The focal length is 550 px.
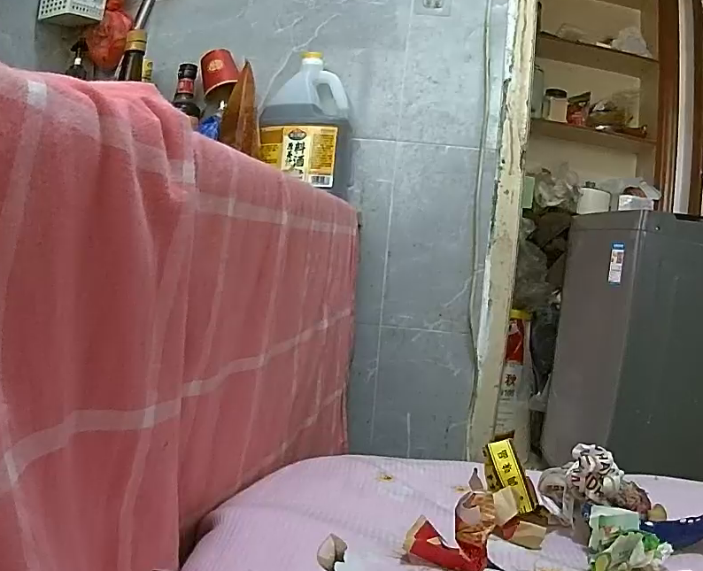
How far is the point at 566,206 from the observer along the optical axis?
1.874 meters

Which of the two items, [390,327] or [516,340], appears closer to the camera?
[390,327]

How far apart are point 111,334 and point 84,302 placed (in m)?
0.021

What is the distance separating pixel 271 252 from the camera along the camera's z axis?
39.0 centimetres

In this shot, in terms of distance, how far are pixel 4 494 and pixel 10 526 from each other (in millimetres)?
10

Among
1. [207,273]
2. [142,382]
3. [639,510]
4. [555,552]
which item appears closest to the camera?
[142,382]

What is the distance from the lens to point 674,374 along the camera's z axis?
44.99 inches

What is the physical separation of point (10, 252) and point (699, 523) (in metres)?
0.409

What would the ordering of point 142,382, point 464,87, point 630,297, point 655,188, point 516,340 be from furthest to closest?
point 655,188, point 516,340, point 630,297, point 464,87, point 142,382

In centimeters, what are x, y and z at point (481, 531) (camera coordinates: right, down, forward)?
(7.0, 13.2, 26.7)

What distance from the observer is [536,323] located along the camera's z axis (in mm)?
1782

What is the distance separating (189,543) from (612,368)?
3.777 feet

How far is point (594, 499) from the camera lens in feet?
1.093

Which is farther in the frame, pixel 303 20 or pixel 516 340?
pixel 516 340

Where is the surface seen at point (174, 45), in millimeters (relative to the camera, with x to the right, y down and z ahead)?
(-319, -446, 880)

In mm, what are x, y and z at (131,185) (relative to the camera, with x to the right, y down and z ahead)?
(-80, -40, 188)

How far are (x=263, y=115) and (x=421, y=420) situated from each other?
544 millimetres

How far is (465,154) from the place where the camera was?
83.1cm

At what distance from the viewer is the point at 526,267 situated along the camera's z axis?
1.796 metres

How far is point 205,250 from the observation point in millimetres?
283

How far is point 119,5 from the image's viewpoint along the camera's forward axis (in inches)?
33.37

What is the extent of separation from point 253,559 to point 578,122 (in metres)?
2.142

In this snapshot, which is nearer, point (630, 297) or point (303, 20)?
point (303, 20)
